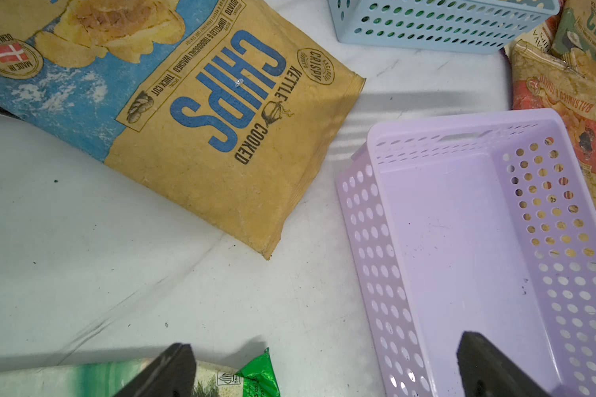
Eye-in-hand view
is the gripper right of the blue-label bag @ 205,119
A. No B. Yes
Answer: B
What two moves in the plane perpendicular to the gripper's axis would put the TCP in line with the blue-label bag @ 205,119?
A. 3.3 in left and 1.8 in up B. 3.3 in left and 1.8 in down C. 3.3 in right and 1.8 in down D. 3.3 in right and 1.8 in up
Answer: A
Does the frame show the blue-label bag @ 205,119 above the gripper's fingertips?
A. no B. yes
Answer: B
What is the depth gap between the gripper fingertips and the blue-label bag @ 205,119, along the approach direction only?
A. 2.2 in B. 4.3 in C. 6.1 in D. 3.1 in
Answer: C
